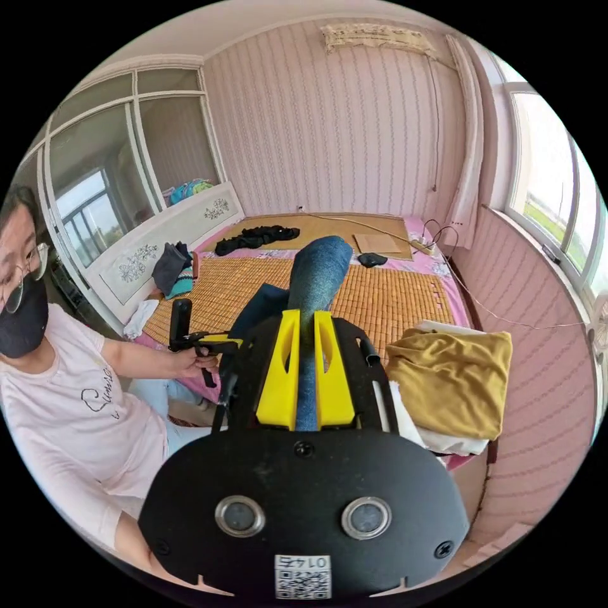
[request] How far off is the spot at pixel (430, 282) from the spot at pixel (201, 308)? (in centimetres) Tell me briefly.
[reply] 129.7cm
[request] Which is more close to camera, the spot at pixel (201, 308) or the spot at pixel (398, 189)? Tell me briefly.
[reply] The spot at pixel (201, 308) is nearer.
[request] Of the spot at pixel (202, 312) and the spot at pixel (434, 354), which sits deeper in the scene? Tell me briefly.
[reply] The spot at pixel (202, 312) is further away.
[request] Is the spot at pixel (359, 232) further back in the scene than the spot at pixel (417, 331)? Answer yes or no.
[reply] Yes.
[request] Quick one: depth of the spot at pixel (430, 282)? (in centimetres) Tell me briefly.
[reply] Its depth is about 83.0cm.
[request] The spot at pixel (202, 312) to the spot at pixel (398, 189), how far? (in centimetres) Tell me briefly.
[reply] I'd say 197.7cm.
